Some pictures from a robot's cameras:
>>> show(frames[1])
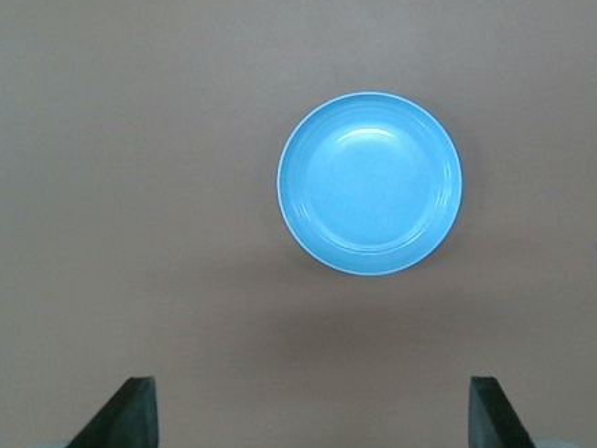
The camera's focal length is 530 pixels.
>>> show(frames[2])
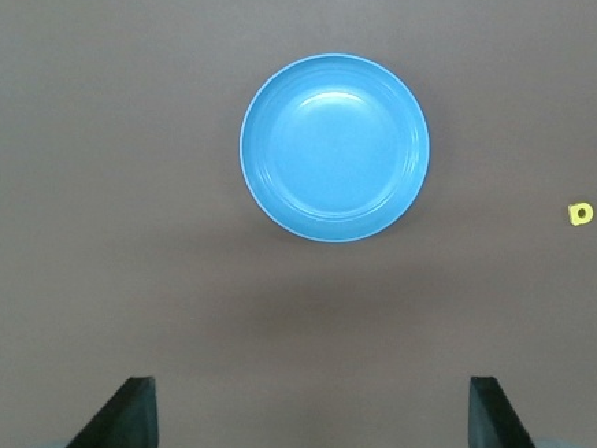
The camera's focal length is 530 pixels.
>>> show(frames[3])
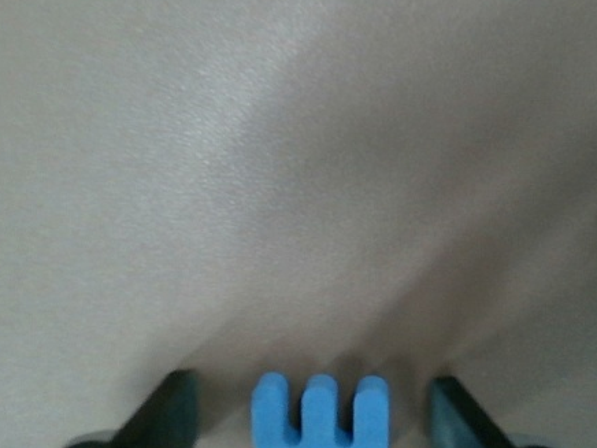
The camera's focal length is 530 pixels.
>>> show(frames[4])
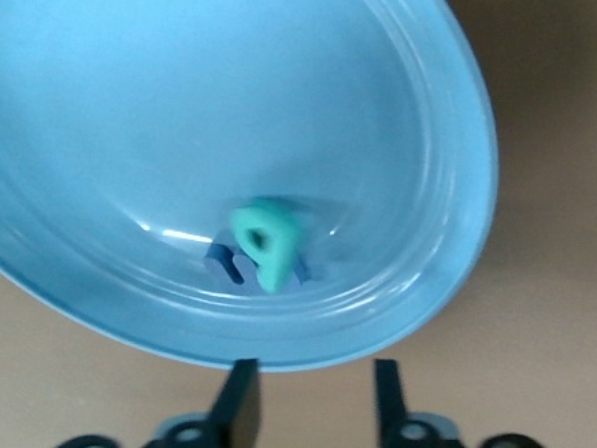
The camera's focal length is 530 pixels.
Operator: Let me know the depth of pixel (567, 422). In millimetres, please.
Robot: Pixel (567, 422) sits about 250 mm away.
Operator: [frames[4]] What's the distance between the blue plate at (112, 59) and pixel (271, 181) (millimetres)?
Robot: Close to 62 mm.
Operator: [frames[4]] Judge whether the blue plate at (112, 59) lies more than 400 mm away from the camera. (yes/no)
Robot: no
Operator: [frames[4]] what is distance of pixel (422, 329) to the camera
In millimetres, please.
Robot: It's 227 mm away.
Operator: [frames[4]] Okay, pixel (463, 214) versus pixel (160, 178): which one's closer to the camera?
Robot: It looks like pixel (463, 214) is nearer.
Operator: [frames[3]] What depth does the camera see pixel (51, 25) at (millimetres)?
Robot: Roughly 140 mm.
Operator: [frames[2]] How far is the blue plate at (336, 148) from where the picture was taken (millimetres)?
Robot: Around 563 mm.
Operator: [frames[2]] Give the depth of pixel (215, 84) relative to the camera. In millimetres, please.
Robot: 562 mm, roughly.
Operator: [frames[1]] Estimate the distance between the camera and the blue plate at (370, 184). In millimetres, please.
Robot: The blue plate at (370, 184) sits about 577 mm away.
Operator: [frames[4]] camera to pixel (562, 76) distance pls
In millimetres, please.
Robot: Approximately 144 mm.
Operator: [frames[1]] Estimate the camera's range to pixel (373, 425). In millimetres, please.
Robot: Roughly 635 mm from the viewpoint.
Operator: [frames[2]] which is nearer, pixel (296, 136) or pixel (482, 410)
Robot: Should be pixel (482, 410).
